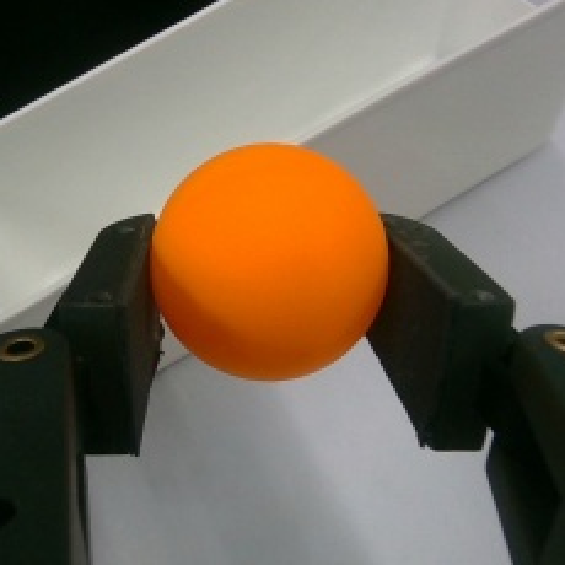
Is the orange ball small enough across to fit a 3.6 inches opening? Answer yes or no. yes
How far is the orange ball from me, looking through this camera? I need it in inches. Somewhere near 3 inches.
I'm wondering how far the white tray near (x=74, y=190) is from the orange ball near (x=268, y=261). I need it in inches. About 8 inches apart.
